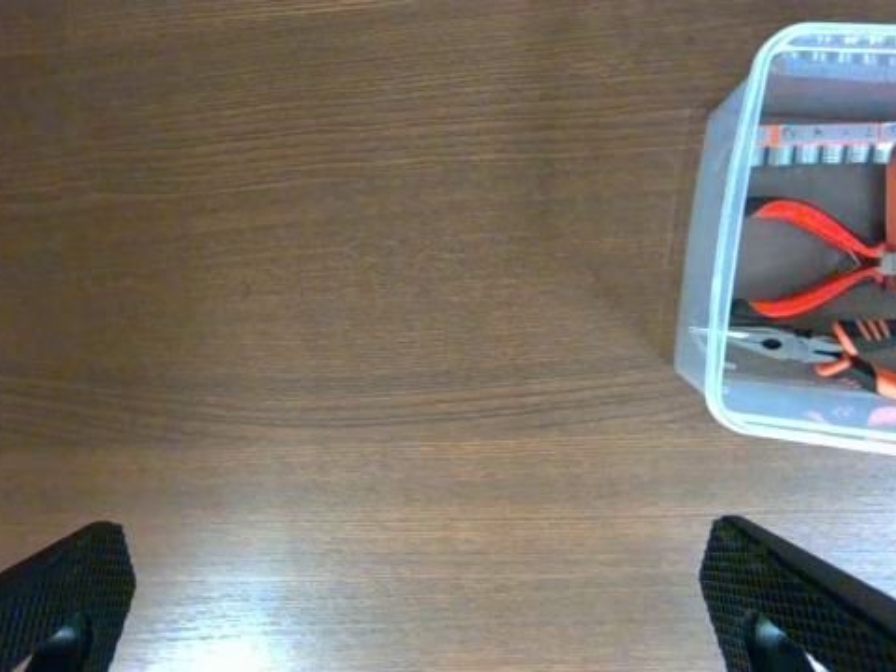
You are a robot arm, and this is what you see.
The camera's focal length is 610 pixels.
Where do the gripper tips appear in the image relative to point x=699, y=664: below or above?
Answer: above
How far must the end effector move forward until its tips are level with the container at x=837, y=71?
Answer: 26.8 cm
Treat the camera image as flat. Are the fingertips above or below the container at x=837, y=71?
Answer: below
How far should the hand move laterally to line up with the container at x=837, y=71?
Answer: right 21.4 cm
